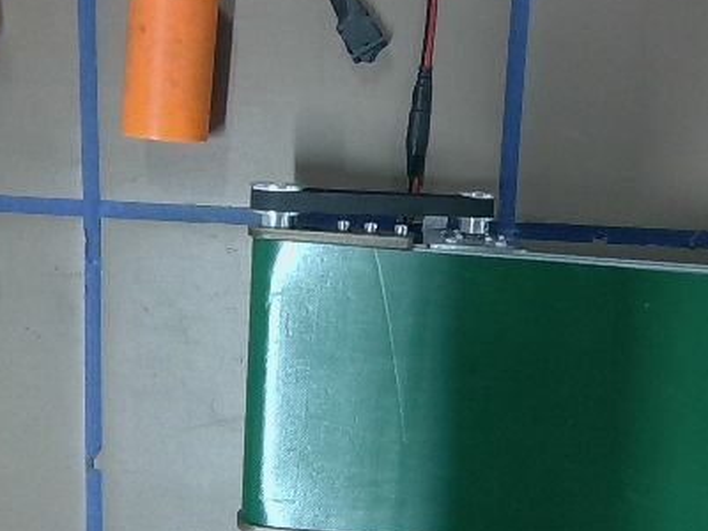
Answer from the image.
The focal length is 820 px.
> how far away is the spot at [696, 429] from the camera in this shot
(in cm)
Roughly 40.0 centimeters from the viewpoint.
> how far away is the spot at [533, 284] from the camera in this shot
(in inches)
The depth is 15.6 inches.
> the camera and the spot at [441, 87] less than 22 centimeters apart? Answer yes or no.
no
